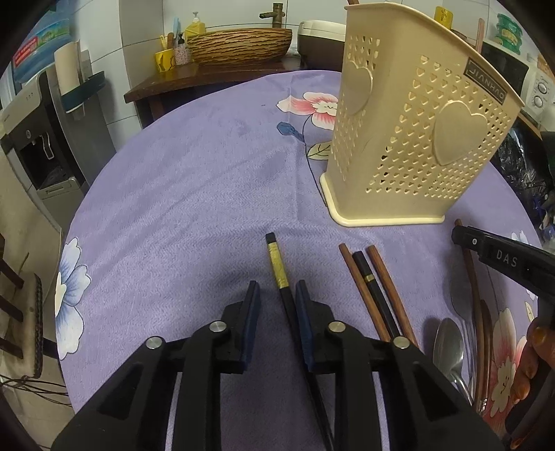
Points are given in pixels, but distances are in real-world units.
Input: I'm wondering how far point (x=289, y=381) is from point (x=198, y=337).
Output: 0.065 metres
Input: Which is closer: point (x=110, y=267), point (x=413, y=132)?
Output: point (x=413, y=132)
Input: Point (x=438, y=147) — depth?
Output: 0.096 metres
